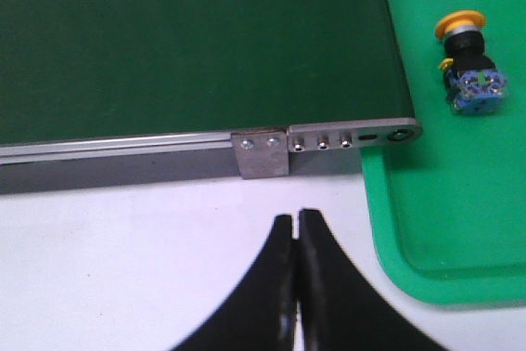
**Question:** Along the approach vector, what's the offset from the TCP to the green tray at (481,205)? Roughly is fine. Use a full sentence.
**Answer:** Only counting the approach direction, the green tray at (481,205) is forward of the fingertip plane by 17 cm.

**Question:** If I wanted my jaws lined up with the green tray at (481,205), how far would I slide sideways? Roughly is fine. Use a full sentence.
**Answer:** To line the gripper up with the green tray at (481,205), it needs to move 12 cm right.

